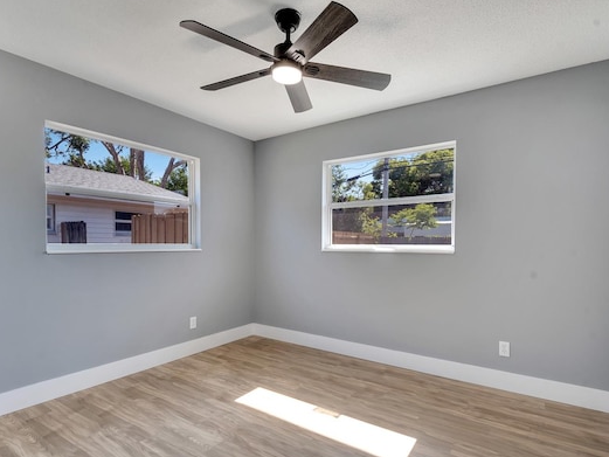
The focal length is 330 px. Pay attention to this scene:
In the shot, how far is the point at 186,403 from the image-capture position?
2.46 metres

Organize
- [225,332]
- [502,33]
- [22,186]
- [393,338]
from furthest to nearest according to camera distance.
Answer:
1. [225,332]
2. [393,338]
3. [22,186]
4. [502,33]

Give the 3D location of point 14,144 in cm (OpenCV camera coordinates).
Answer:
(-207, -60, 242)

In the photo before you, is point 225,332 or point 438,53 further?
point 225,332

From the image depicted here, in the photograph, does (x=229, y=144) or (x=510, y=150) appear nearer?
(x=510, y=150)

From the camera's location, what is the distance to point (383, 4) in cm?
184

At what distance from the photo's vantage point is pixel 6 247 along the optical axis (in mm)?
2351

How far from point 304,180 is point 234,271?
55.7 inches

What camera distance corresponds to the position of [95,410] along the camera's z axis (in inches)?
92.5

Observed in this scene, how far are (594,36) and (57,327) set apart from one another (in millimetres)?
4260

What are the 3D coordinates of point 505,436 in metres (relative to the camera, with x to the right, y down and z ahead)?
(1.26, 1.30, 1.98)

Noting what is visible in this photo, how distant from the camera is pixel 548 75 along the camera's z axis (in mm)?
2490

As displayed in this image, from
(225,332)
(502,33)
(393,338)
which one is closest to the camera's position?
(502,33)

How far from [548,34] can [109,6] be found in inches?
104

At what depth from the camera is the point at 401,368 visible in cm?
309

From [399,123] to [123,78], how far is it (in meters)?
2.46

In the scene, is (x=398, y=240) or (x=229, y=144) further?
(x=229, y=144)

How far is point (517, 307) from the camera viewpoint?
2.57 metres

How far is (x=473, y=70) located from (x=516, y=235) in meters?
1.33

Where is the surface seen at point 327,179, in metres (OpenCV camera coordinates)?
(0.28, -0.56, 3.81)

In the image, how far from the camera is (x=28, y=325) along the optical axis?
7.97ft

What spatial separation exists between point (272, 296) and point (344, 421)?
210 cm

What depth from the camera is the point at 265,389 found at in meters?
2.68
